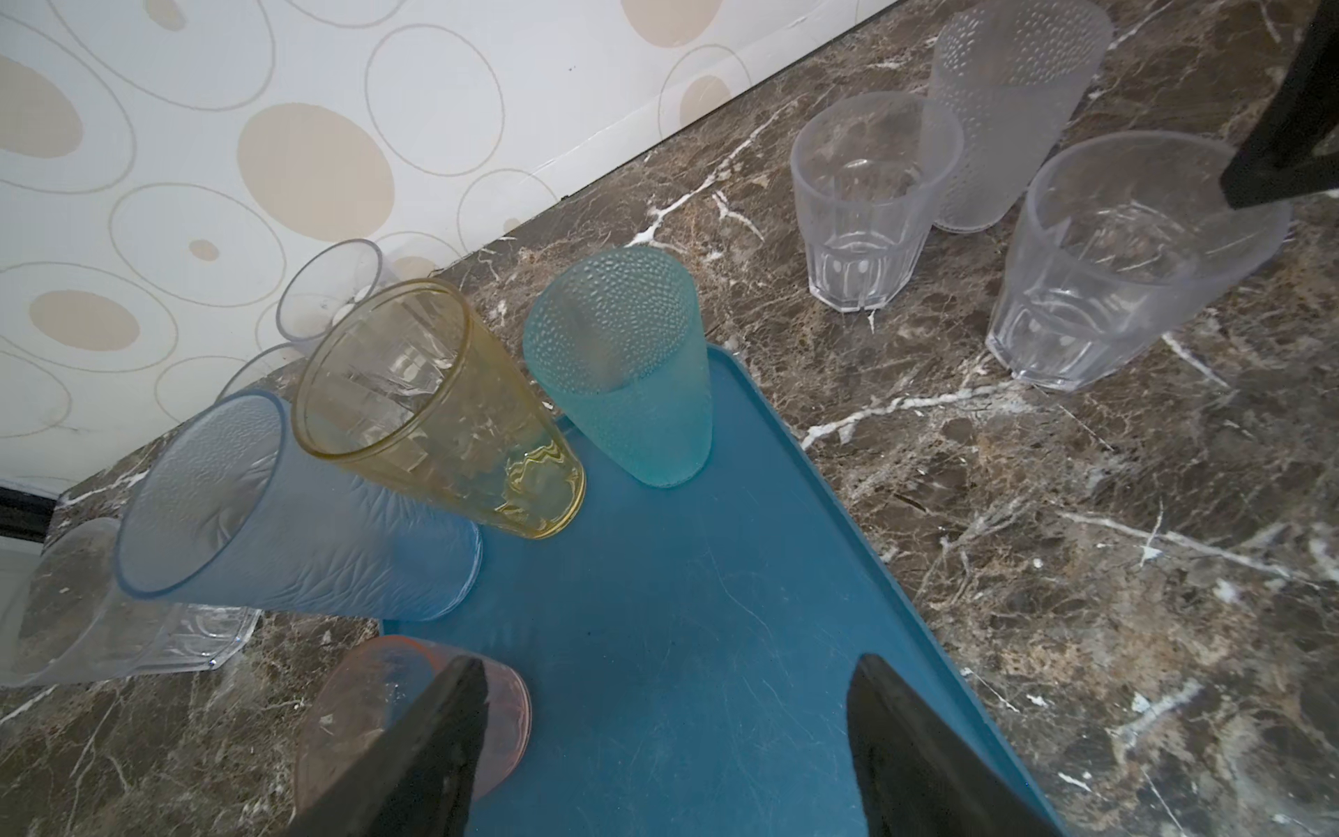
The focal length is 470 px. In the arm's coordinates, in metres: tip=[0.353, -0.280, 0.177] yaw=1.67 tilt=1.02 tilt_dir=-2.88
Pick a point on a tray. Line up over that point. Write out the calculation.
Tray: pixel (685, 623)
Where the gripper would land: (742, 705)
Error right in the image: about -0.026 m
Error up in the image: about 0.036 m
Image right, in the arm's axes = (cos(yaw), sin(yaw)) = (cos(1.67), sin(1.67)) = (-0.099, 0.995)
Image up, in the arm's axes = (-sin(yaw), cos(yaw)) = (-0.995, -0.099)
Move = error right * image right + error up * image up = -0.026 * (-0.099, 0.995) + 0.036 * (-0.995, -0.099) = (-0.033, -0.029) m
Target = tip + move = (0.353, -0.280) + (-0.033, -0.029) = (0.320, -0.309) m
Length of the move = sqrt((-0.033)^2 + (-0.029)^2) = 0.044 m
Lined up before moving (within 0.02 m)? 0.044 >= 0.02, so no
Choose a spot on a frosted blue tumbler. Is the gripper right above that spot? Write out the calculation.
Frosted blue tumbler: pixel (253, 524)
Where the gripper would land: (742, 705)
Error right in the image: about -0.160 m
Error up in the image: about 0.054 m
Image right, in the arm's axes = (cos(yaw), sin(yaw)) = (cos(1.67), sin(1.67)) = (-0.099, 0.995)
Image up, in the arm's axes = (-sin(yaw), cos(yaw)) = (-0.995, -0.099)
Move = error right * image right + error up * image up = -0.160 * (-0.099, 0.995) + 0.054 * (-0.995, -0.099) = (-0.038, -0.165) m
Target = tip + move = (0.353, -0.280) + (-0.038, -0.165) = (0.315, -0.445) m
Length of the move = sqrt((-0.038)^2 + (-0.165)^2) = 0.169 m
Lined up (within 0.02 m)? 0.169 >= 0.02, so no
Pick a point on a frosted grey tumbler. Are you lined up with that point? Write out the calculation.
Frosted grey tumbler: pixel (1020, 54)
Where the gripper would land: (742, 705)
Error right in the image: about 0.183 m
Error up in the image: about 0.277 m
Image right, in the arm's axes = (cos(yaw), sin(yaw)) = (cos(1.67), sin(1.67)) = (-0.099, 0.995)
Image up, in the arm's axes = (-sin(yaw), cos(yaw)) = (-0.995, -0.099)
Move = error right * image right + error up * image up = 0.183 * (-0.099, 0.995) + 0.277 * (-0.995, -0.099) = (-0.294, 0.155) m
Target = tip + move = (0.353, -0.280) + (-0.294, 0.155) = (0.059, -0.125) m
Length of the move = sqrt((-0.294)^2 + 0.155^2) = 0.332 m
Lined up (within 0.02 m)? 0.332 >= 0.02, so no
